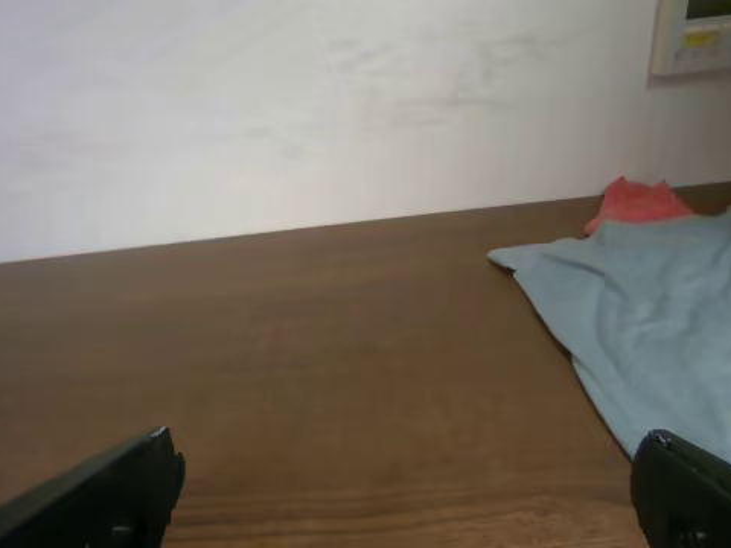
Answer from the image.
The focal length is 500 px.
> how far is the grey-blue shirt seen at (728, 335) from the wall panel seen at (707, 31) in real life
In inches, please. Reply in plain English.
The direct distance between the wall panel seen at (707, 31) and the grey-blue shirt seen at (728, 335) works out to 14.7 inches.
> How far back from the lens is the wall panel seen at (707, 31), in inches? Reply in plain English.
The z-distance from the camera to the wall panel seen at (707, 31) is 19.8 inches.
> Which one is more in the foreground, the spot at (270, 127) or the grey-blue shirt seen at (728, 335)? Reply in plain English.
Of the spot at (270, 127) and the grey-blue shirt seen at (728, 335), nearest the camera position is the grey-blue shirt seen at (728, 335).
